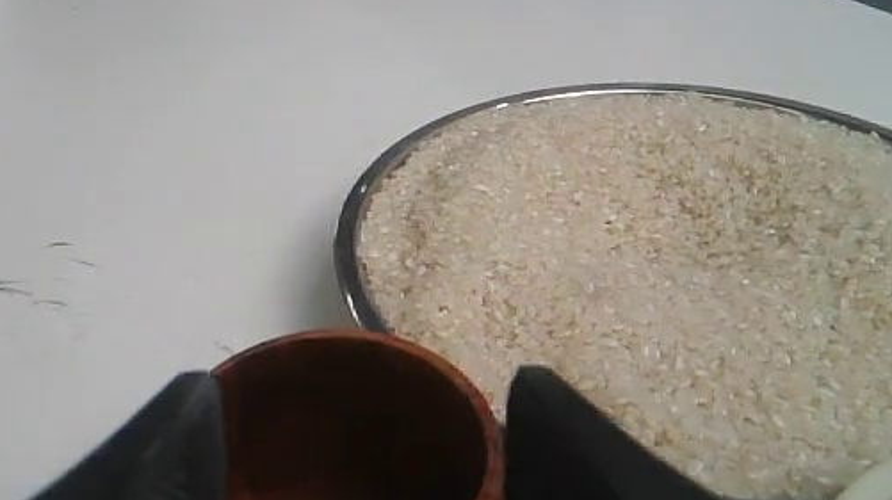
To make the wooden cup near column 330, row 435 as far from the camera as the rice near column 705, row 258, which way would the wooden cup near column 330, row 435 need to move, toward the camera or away from the camera?
=> away from the camera
Scanning the photo from the right edge inward, does the rice near column 705, row 258 show up later than the wooden cup near column 330, row 435?
=> no
If the wooden cup near column 330, row 435 were pushed toward the left edge of the photo, would it get horizontally farther from the rice near column 705, row 258?
=> yes
